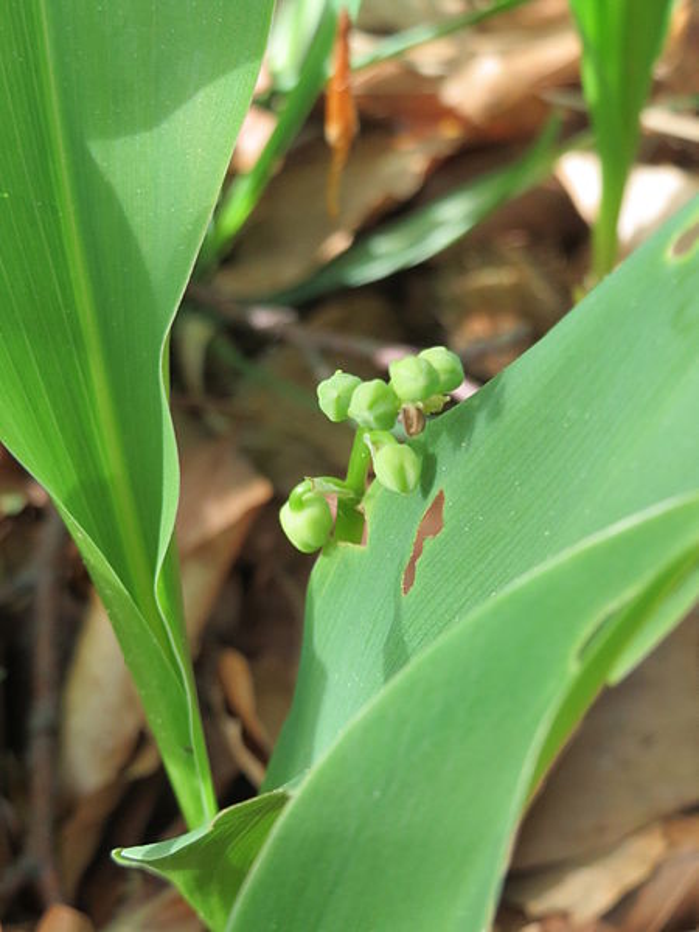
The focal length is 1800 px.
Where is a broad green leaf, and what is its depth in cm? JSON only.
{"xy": [429, 227], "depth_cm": 35.1}
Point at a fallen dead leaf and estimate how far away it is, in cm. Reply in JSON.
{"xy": [306, 216], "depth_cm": 37.5}
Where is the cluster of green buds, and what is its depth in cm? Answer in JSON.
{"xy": [372, 443], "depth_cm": 21.6}
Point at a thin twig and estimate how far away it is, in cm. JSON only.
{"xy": [44, 715], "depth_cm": 28.9}
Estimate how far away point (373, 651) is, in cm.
22.0
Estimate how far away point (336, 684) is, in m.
0.225
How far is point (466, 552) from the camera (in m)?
0.214
